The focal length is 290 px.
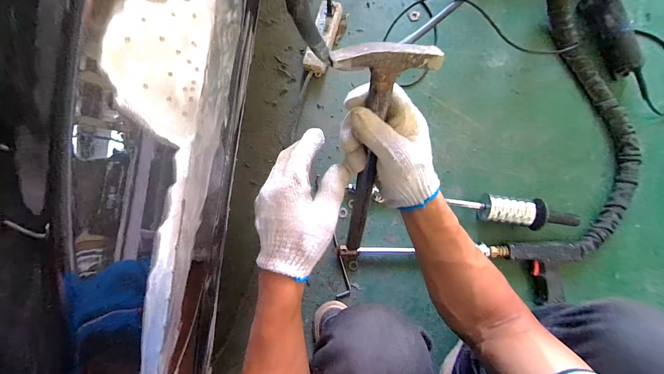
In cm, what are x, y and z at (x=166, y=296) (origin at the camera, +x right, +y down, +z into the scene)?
(-8.6, 5.7, 15.1)

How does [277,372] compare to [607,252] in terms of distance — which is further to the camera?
[607,252]

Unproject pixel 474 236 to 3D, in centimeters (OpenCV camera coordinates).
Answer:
(35.3, 12.3, 71.9)

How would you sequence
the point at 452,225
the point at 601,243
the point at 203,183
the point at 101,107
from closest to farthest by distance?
the point at 101,107 → the point at 203,183 → the point at 452,225 → the point at 601,243

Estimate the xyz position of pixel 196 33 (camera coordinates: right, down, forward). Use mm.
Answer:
(-71, -80, 151)

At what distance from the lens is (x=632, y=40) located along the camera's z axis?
0.712 meters

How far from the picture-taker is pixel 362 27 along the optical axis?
0.752 meters

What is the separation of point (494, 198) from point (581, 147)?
296 millimetres

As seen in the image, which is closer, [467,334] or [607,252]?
[467,334]

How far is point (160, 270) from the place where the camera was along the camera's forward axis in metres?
0.146

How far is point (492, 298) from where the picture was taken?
343mm

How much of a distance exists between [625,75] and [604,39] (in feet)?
0.348

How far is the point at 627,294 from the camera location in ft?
2.263

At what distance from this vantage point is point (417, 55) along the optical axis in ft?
0.826

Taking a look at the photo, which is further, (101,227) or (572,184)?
(572,184)

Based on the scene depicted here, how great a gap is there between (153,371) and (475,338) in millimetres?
354

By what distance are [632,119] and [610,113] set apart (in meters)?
0.090

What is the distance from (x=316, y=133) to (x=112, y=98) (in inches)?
8.56

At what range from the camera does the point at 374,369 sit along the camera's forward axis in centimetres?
28.8

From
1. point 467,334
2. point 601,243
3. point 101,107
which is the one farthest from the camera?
point 601,243

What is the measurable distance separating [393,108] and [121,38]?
0.229 meters

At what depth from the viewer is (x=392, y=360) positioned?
289 mm

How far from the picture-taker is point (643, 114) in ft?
2.460
